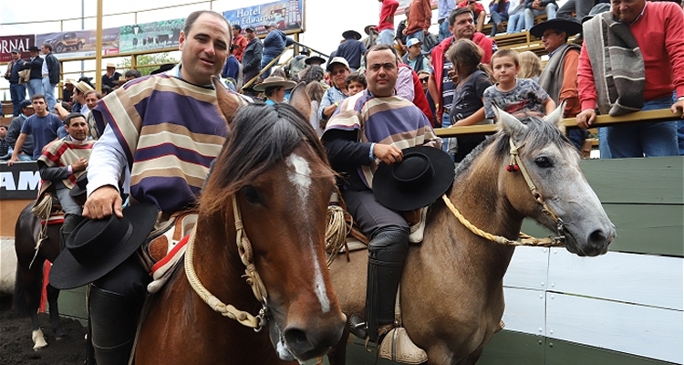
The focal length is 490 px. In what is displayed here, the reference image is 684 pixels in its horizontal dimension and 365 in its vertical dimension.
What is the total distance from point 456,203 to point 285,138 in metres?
2.13

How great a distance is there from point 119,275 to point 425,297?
1.95 metres

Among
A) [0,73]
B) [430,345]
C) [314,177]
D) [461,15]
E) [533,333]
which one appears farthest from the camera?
[0,73]

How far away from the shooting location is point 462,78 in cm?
504

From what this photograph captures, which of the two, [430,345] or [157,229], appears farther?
[430,345]

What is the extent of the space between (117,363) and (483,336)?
7.31 feet

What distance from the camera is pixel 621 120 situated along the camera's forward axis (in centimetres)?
357

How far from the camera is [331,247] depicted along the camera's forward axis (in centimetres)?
354

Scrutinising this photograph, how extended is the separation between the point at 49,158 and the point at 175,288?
5.22 m

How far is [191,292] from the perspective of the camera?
76.8 inches

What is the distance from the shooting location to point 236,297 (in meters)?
1.78

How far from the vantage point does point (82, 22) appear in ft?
81.0

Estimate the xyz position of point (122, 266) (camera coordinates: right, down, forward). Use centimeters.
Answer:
(-93, 36, 208)

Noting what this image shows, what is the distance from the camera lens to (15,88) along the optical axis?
53.0ft

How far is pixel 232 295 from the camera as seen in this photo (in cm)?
179

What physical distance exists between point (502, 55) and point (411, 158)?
5.75ft

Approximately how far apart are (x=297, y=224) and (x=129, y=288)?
1007 millimetres

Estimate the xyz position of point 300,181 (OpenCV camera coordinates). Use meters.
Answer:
(-0.13, 0.00, 1.51)

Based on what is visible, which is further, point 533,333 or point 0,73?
point 0,73

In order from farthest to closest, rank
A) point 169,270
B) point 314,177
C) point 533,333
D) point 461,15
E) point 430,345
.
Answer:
point 461,15 > point 533,333 > point 430,345 > point 169,270 > point 314,177

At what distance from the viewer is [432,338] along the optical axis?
3.21m

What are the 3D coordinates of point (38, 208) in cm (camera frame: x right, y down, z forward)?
(-388, 33, 627)

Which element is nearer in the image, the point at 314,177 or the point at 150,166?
the point at 314,177
